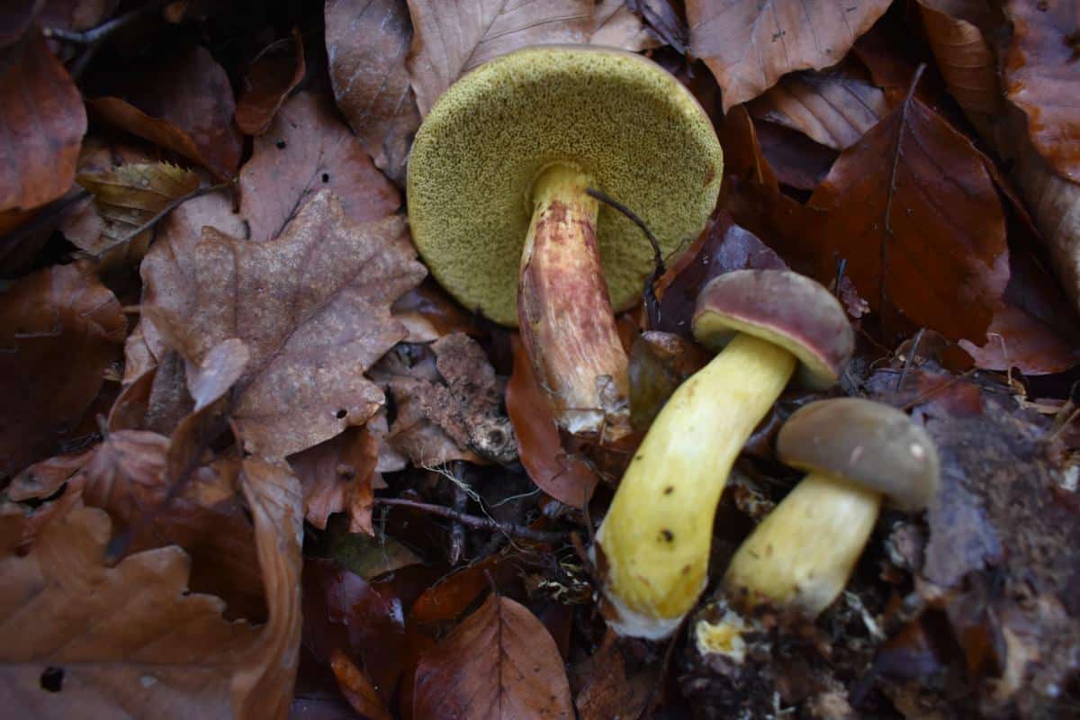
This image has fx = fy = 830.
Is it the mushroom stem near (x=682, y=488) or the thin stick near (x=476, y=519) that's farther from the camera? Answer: The thin stick sits farther back.
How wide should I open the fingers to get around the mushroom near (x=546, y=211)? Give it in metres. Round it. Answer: It's about 0.07 metres across.
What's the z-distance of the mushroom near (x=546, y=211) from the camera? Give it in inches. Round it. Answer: Around 8 inches.
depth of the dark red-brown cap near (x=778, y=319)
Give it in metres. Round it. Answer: I'd estimate 0.15 metres.
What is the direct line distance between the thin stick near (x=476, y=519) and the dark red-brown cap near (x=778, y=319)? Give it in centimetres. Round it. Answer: My estimate is 8 centimetres.
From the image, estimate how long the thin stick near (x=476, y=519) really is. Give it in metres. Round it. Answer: Maybe 0.04 metres.
